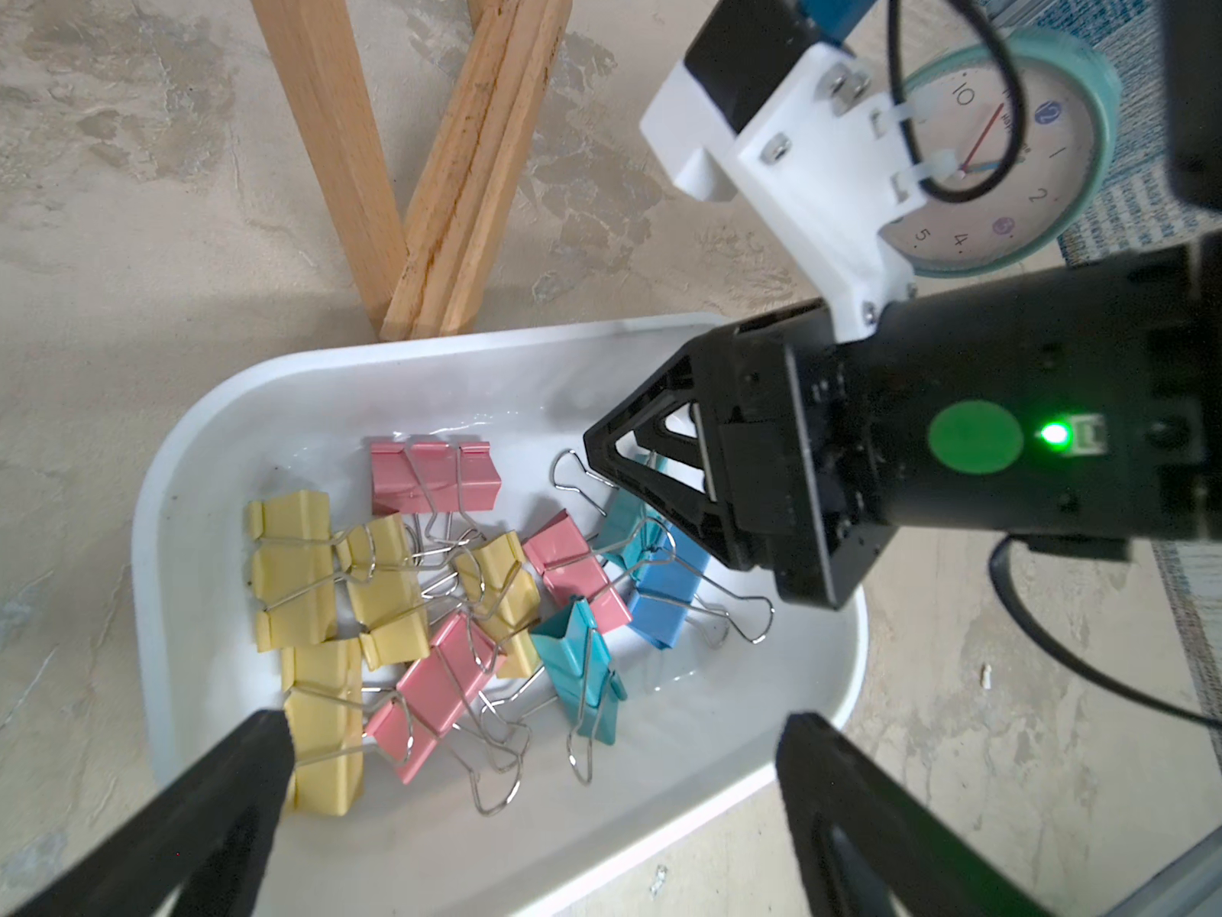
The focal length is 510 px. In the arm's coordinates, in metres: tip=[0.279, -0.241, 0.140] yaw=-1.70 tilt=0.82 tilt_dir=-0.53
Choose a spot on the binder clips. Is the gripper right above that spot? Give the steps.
Binder clips: pixel (435, 690)
Going straight down, the gripper lands at: (429, 666)
Error right in the picture ~ 0.002 m
Error up in the picture ~ -0.008 m
Picture right, in the arm's axes = (cos(yaw), sin(yaw)) = (cos(-1.70), sin(-1.70)) = (-0.129, -0.992)
Picture up, in the arm's axes = (-sin(yaw), cos(yaw)) = (0.992, -0.129)
Move = error right * picture right + error up * picture up = 0.002 * (-0.129, -0.992) + (-0.008) * (0.992, -0.129) = (-0.008, -0.001) m
New position = tip + move = (0.279, -0.241) + (-0.008, -0.001) = (0.271, -0.242) m
Distance to move = sqrt((-0.008)**2 + (-0.001)**2) = 0.008 m
Lined up (within 0.02 m)? 0.008 < 0.02, so yes
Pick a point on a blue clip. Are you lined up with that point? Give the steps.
Blue clip: pixel (664, 604)
Going straight down, the gripper lands at: (429, 666)
Error right in the picture ~ 0.104 m
Error up in the picture ~ 0.020 m
Picture right, in the arm's axes = (cos(yaw), sin(yaw)) = (cos(-1.70), sin(-1.70)) = (-0.129, -0.992)
Picture up, in the arm's axes = (-sin(yaw), cos(yaw)) = (0.992, -0.129)
Move = error right * picture right + error up * picture up = 0.104 * (-0.129, -0.992) + 0.020 * (0.992, -0.129) = (0.006, -0.106) m
New position = tip + move = (0.279, -0.241) + (0.006, -0.106) = (0.285, -0.347) m
Distance to move = sqrt(0.006**2 + (-0.106)**2) = 0.106 m
Lined up (within 0.02 m)? 0.106 >= 0.02, so no
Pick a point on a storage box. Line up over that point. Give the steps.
Storage box: pixel (745, 715)
Going straight down, the gripper lands at: (429, 666)
Error right in the picture ~ 0.127 m
Error up in the picture ~ -0.021 m
Picture right, in the arm's axes = (cos(yaw), sin(yaw)) = (cos(-1.70), sin(-1.70)) = (-0.129, -0.992)
Picture up, in the arm's axes = (-sin(yaw), cos(yaw)) = (0.992, -0.129)
Move = error right * picture right + error up * picture up = 0.127 * (-0.129, -0.992) + (-0.021) * (0.992, -0.129) = (-0.037, -0.123) m
New position = tip + move = (0.279, -0.241) + (-0.037, -0.123) = (0.242, -0.364) m
Distance to move = sqrt((-0.037)**2 + (-0.123)**2) = 0.128 m
Lined up before moving (within 0.02 m)? 0.128 >= 0.02, so no
